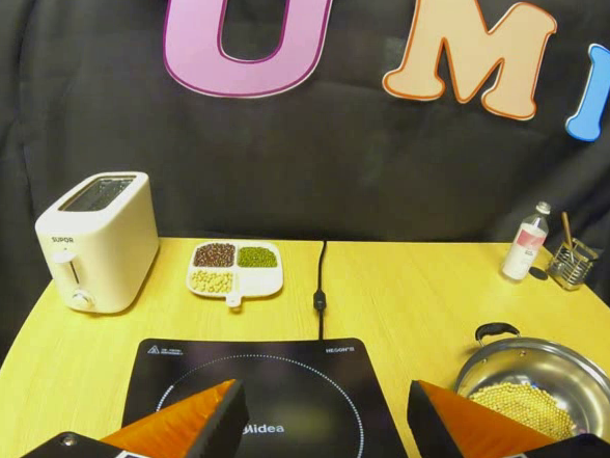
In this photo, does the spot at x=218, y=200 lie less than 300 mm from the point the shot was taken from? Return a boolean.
False

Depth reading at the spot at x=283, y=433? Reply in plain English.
In this image, the depth of the spot at x=283, y=433 is roughly 245 mm.

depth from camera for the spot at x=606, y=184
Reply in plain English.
The camera's distance to the spot at x=606, y=184 comes out to 664 mm.

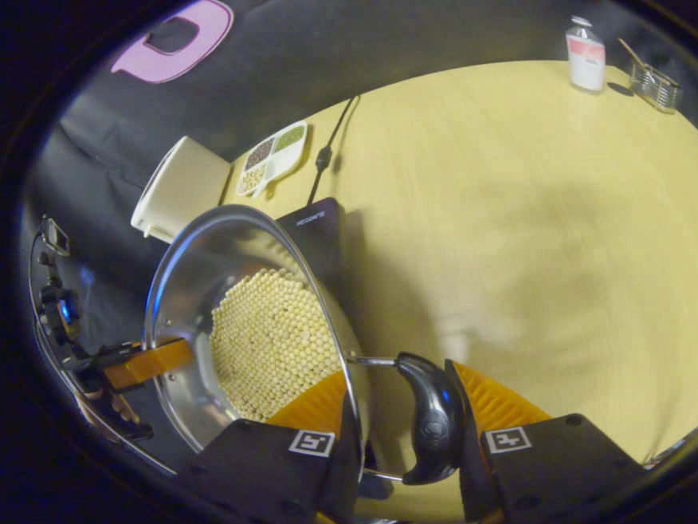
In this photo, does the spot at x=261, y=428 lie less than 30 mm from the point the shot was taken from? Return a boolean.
False

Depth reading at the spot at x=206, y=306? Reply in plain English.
In this image, the depth of the spot at x=206, y=306 is roughly 265 mm.

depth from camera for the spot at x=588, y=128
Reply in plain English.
The camera's distance to the spot at x=588, y=128 comes out to 167 mm.

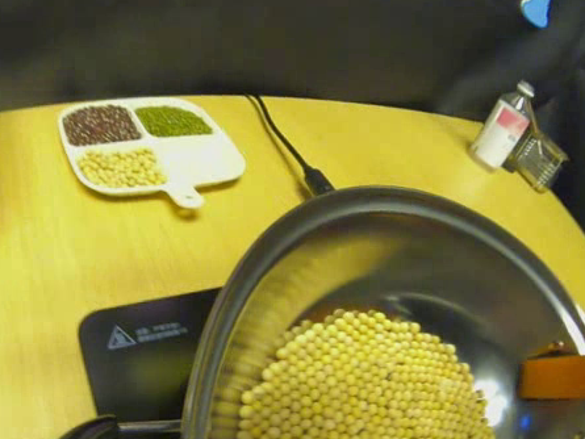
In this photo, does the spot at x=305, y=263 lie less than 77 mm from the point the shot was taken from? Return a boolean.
False

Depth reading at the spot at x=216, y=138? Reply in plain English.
In this image, the depth of the spot at x=216, y=138 is roughly 398 mm.

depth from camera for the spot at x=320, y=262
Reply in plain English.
The camera's distance to the spot at x=320, y=262 comes out to 197 mm.

